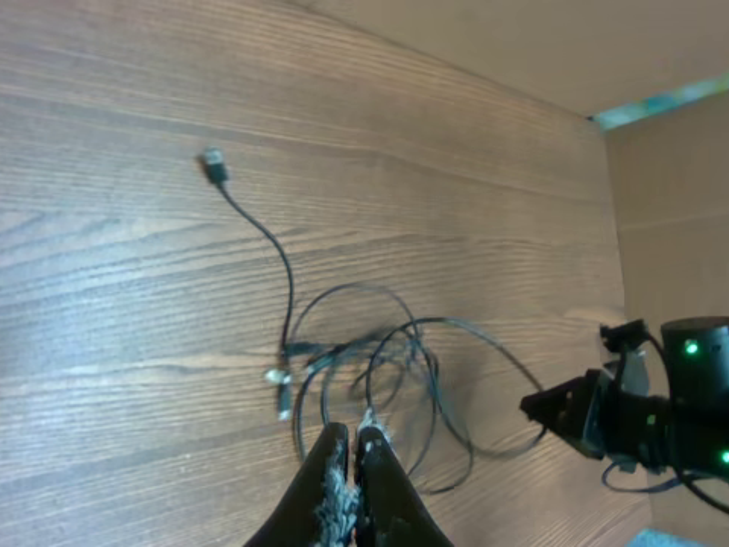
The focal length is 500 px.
Prompt: Camera-to-spot at (x=413, y=325) range? [centimetres] No need to be exact. Answer in a sentence.
Response: Measured from the camera, the spot at (x=413, y=325) is 61 cm away.

Prompt: Camera-to-spot at (x=436, y=382) range? [centimetres] No need to be exact. Answer in a sentence.
Response: Measured from the camera, the spot at (x=436, y=382) is 62 cm away.

Prompt: Camera-to-spot at (x=347, y=406) range? [centimetres] No need to be exact. Answer in a sentence.
Response: Measured from the camera, the spot at (x=347, y=406) is 53 cm away.

Prompt: Camera-to-spot at (x=265, y=131) range? [centimetres] No need to be exact. Answer in a sentence.
Response: Measured from the camera, the spot at (x=265, y=131) is 50 cm away.

Prompt: Camera-to-spot at (x=559, y=149) range? [centimetres] No need to be exact. Answer in a sentence.
Response: Measured from the camera, the spot at (x=559, y=149) is 90 cm away.

Prompt: Camera-to-spot at (x=462, y=37) range? [centimetres] No need to be exact. Answer in a sentence.
Response: Measured from the camera, the spot at (x=462, y=37) is 65 cm away.

